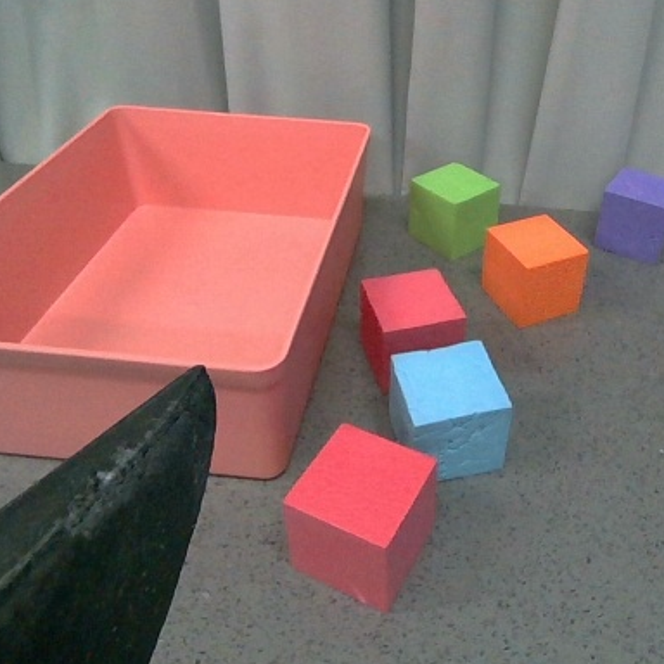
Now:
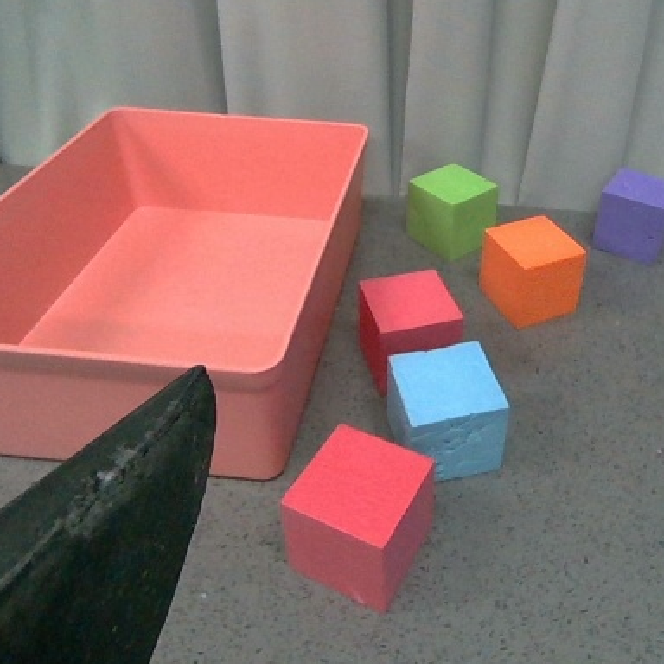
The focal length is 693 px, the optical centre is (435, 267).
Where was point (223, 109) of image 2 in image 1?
[225, 108]
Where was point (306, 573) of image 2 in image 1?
[309, 572]
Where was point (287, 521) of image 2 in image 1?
[290, 520]
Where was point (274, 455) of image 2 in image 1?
[275, 454]
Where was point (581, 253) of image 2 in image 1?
[584, 252]
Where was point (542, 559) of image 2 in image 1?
[544, 559]
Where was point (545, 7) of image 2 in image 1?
[548, 6]
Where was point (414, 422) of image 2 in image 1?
[416, 422]
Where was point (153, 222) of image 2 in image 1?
[154, 220]
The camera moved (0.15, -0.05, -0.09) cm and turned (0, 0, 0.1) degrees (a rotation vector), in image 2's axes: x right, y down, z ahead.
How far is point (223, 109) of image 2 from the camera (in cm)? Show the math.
Same point in image 1: (225, 108)
Lens distortion: small
With the camera's turn undone = (225, 108) rotated by (0, 0, -0.1) degrees = (225, 108)
Parallax in x = 225 - 223 = 2 px, too small to triangulate
Estimated depth ≈ 71.7 cm
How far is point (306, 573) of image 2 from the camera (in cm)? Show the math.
Same point in image 1: (309, 572)
Lens distortion: small
With the camera's turn undone = (309, 572) rotated by (0, 0, -0.1) degrees = (310, 572)
Parallax in x = 310 - 306 = 4 px, too small to triangulate
Estimated depth ≈ 36.7 cm
